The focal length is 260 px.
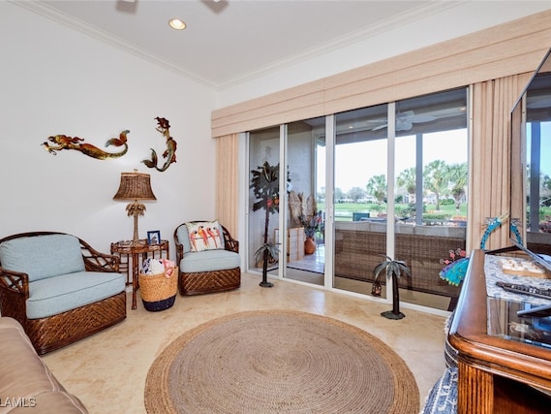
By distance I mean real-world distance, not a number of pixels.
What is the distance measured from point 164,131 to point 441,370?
3.85 m

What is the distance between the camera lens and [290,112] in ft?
11.2

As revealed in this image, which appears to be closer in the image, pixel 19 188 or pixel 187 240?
pixel 19 188

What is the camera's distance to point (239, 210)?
4102 millimetres

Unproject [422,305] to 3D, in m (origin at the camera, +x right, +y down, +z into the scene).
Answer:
(1.52, 1.02, 2.65)

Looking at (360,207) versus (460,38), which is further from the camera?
(360,207)

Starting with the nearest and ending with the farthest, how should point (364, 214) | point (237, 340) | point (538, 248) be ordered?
1. point (538, 248)
2. point (237, 340)
3. point (364, 214)

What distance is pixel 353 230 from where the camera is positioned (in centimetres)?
313

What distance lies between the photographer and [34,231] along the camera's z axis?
2.52 metres

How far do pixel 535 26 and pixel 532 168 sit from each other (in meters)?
1.54

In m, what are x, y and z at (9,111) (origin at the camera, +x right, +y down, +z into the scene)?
(-2.40, -0.87, 2.38)

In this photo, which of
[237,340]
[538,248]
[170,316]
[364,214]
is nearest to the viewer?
[538,248]

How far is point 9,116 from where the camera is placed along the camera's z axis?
93.7 inches

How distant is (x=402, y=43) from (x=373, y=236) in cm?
205

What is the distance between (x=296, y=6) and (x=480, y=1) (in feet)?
5.33

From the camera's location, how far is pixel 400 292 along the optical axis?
2.83 m

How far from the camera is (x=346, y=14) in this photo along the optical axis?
2574mm

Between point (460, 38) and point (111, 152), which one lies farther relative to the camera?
point (111, 152)

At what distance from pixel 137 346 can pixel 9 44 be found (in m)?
2.90

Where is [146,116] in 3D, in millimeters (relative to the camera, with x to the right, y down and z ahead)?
(-1661, -1164, 3379)

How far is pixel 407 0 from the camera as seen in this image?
2374 mm

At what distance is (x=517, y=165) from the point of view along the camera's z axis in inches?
71.1

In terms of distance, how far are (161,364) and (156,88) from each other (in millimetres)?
3238
